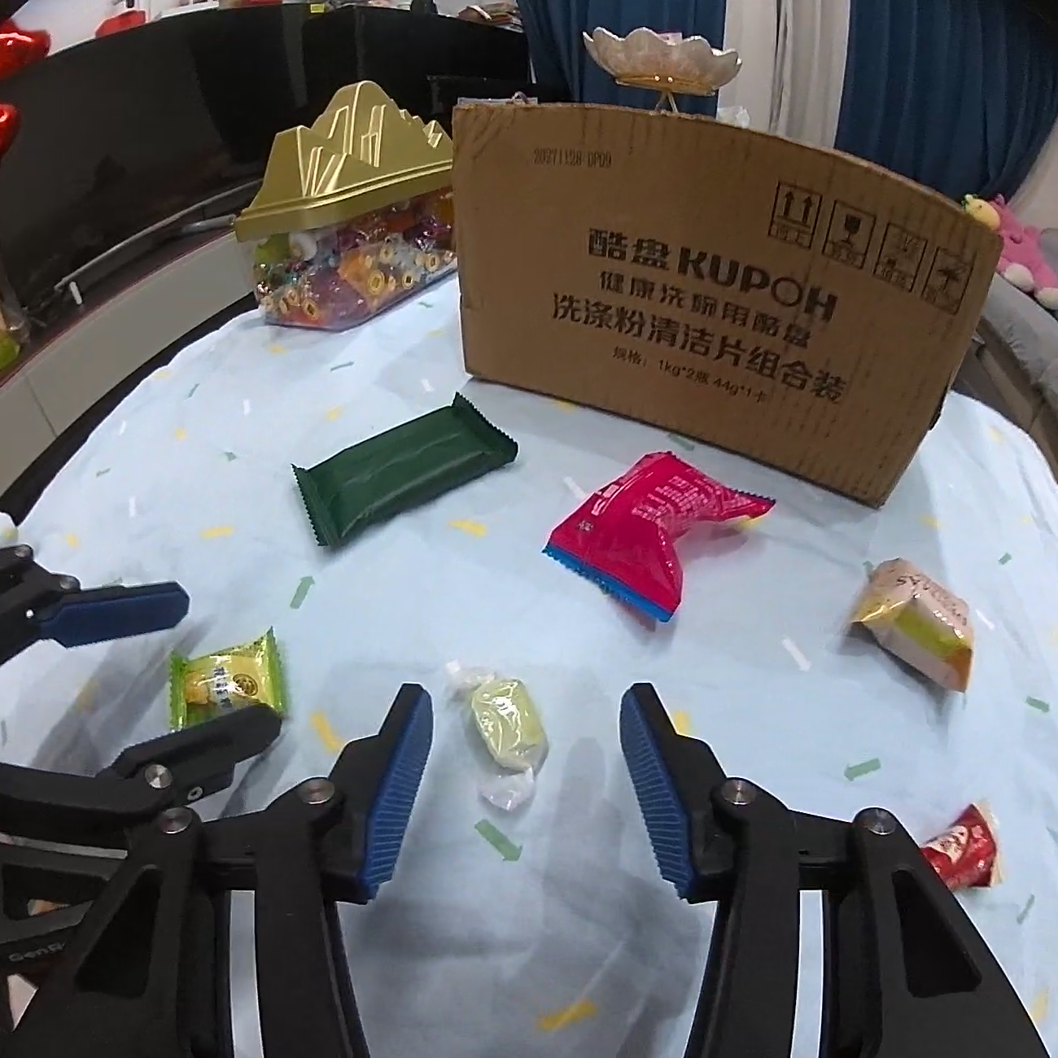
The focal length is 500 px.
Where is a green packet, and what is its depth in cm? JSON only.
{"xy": [435, 453], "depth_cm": 20.8}
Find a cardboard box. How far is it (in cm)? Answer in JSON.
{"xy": [783, 303], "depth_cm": 15.8}
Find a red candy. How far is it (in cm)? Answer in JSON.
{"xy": [620, 538], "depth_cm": 16.8}
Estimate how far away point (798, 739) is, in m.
0.137
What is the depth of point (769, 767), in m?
0.133
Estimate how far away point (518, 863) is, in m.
0.118
